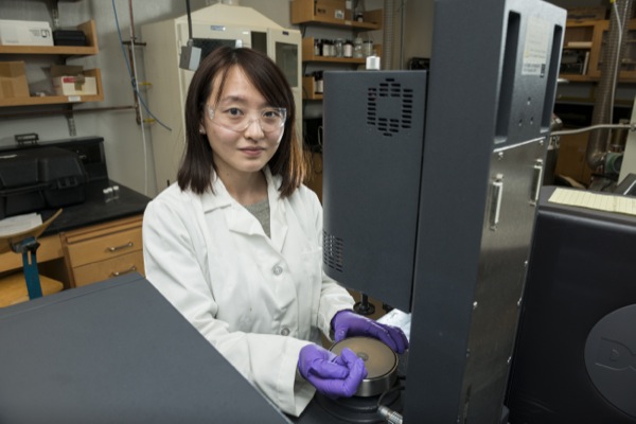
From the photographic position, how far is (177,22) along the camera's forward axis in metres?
2.32

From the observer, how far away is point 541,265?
773mm

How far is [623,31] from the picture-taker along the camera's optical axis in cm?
287

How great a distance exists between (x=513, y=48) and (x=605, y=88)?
3.35 meters

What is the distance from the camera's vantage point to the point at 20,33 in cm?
210

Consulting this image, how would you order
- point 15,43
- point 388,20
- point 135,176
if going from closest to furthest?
1. point 15,43
2. point 135,176
3. point 388,20

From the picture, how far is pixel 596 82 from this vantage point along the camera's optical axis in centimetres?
456

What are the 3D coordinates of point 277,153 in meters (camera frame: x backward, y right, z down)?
(-1.26, -0.12, -0.17)

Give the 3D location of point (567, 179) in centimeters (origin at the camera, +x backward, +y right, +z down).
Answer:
(-335, 197, -26)

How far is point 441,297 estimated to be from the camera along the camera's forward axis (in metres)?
0.53

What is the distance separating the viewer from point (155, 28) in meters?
2.54

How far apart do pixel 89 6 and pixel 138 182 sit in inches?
44.3

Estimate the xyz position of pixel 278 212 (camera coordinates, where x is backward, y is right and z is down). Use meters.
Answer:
(-1.20, -0.11, 0.00)

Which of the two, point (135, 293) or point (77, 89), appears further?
point (77, 89)

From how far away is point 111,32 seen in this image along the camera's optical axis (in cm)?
267

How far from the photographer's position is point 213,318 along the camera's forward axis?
3.31 ft

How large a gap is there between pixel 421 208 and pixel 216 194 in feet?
2.33

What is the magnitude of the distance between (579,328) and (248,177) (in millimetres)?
862

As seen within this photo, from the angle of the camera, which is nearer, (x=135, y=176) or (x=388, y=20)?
(x=135, y=176)

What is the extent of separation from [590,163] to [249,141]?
3017 mm

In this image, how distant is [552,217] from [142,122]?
2.72 m

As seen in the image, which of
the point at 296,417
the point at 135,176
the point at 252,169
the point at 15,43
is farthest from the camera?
the point at 135,176

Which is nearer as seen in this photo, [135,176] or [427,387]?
[427,387]
